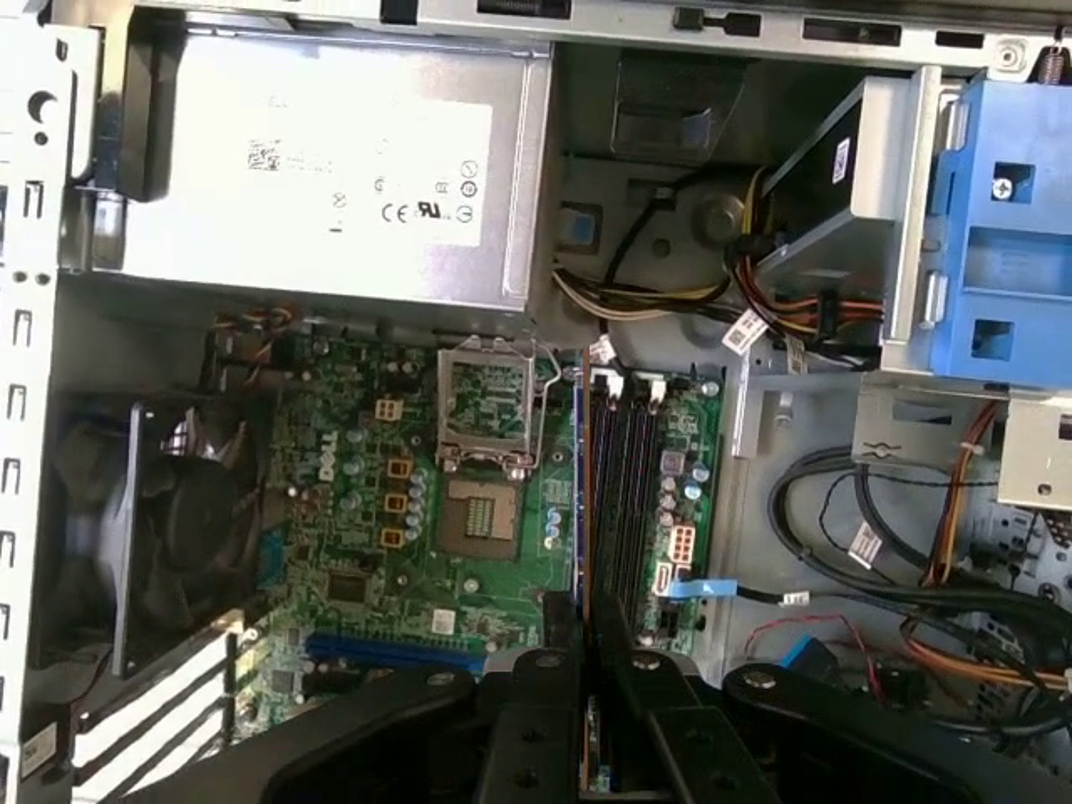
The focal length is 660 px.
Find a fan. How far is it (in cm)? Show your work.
Pixel: (161, 484)
Opposite edges: (151, 658), (162, 400)
Size in pixels = √((162 − 151)² + (658 − 400)²) = 258 px
Physical size ≈ 9.0 cm
Depth = focal length × physical size ÷ size in pixels = 660 × 9.0 ÷ 258 = 23.0 cm
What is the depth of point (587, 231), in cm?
34.9
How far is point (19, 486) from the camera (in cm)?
19.6
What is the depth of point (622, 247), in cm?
34.5
